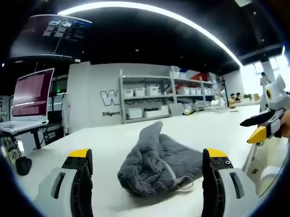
Question: what depth is point (102,71) at
(in metres) Round it.
Answer: 2.7

Question: Quick one: depth of the white table seen at (113,144), in metres? Round it.
Answer: 0.4

Question: Camera-to-point (100,106) range, in metres? Round it.
Answer: 2.6

Question: Estimate the distance between the camera and point (166,162). (in metres) Round it.
Answer: 0.2

Question: between point (196,87) and the small loop tag seen at (183,183) which is further from camera
Answer: point (196,87)

